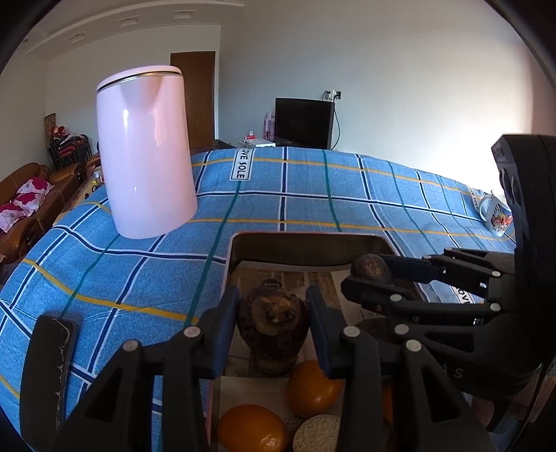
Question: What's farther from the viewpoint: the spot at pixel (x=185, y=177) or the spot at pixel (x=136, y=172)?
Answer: Looks like the spot at pixel (x=185, y=177).

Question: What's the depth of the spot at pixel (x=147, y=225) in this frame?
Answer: 241 millimeters, roughly.

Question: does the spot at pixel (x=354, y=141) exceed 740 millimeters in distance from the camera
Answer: Yes.

